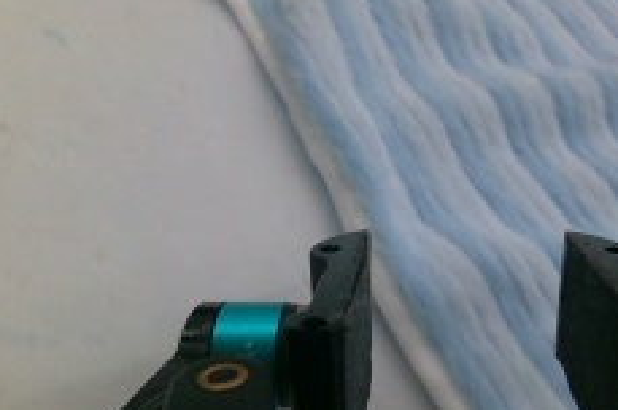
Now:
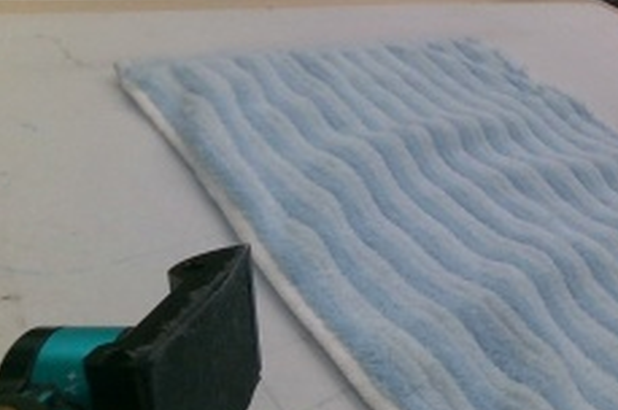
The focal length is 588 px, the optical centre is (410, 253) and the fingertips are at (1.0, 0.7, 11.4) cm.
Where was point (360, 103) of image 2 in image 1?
[540, 18]
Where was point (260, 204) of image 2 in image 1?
[381, 186]
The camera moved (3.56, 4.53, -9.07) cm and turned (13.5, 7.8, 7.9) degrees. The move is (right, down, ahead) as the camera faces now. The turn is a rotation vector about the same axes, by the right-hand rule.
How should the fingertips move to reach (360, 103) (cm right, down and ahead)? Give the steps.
Same point in image 1: (540, 18)
Lens distortion: small
Without the rotation = (540, 18) rotated by (-13.5, -7.8, -7.9) degrees = (431, 161)
Disparity in x = 431 - 360 = 71 px
Pixels from centre = 431 - 410 = 21 px
Depth = (focal length * move right - pixels from centre * move ahead) / disparity = (588 * 3.56 - 21 * (-9.07)) / 71 = (2093.28 - (-190.47)) / 71 = 2283.75 / 71 = 32.2 cm
Right of the camera = (x - centre x) * depth / focal length = (360 - 410) * 32.2 / 588 = -2.7 cm
Down from the camera = (y - centre y) * depth / focal length = (103 - 253) * 32.2 / 588 = -8.2 cm
From the fingertips = (right, down, depth) - fingertips = (-2.7, -8.2, 32.2) - (1.0, 0.7, 11.4) = (-3.7, -8.9, 20.8) cm
Between the fingers? no
